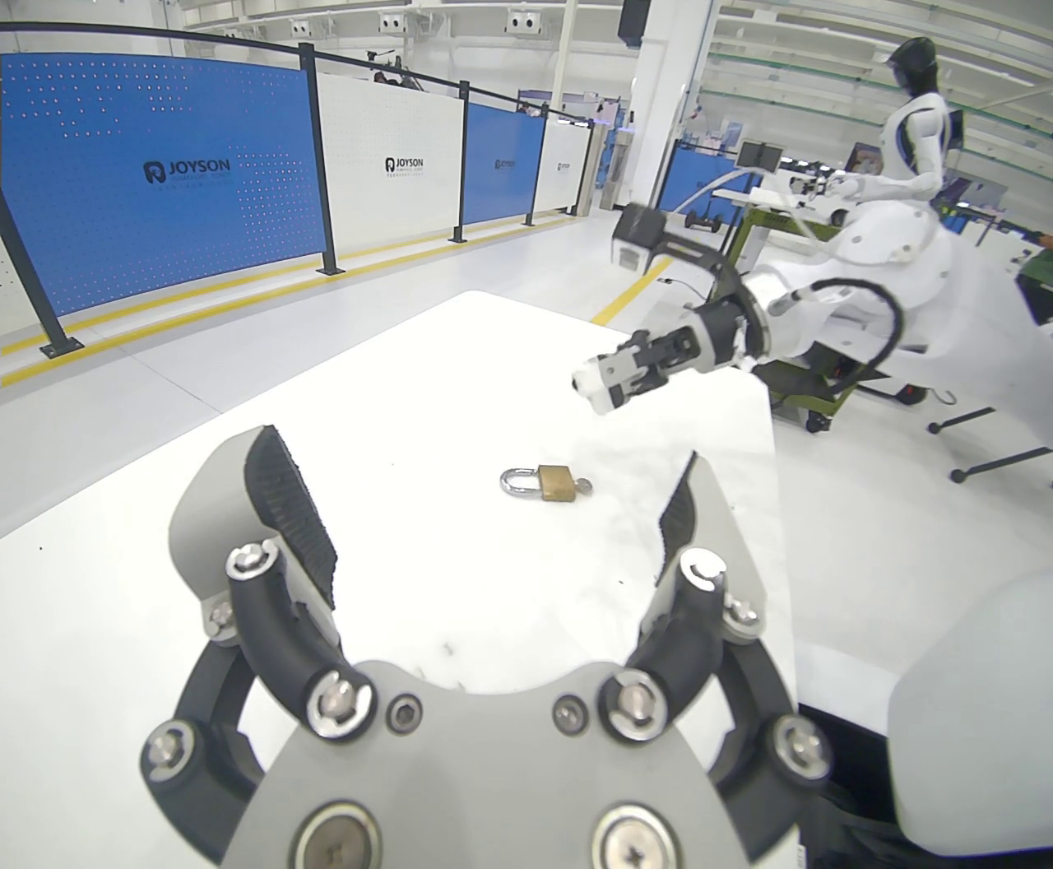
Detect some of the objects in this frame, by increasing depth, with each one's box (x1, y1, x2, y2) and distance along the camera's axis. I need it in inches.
- brass padlock: [500, 465, 592, 502], 15.6 in
- blue barrier panel: [0, 53, 325, 315], 56.7 in
- green metal cart: [727, 205, 855, 433], 66.6 in
- white barrier panel: [318, 73, 463, 252], 100.0 in
- blue barrier panel: [464, 104, 545, 224], 135.9 in
- black wall speaker: [618, 0, 650, 49], 160.7 in
- white barrier panel: [534, 118, 590, 212], 166.9 in
- blue barrier panel: [659, 147, 754, 225], 187.2 in

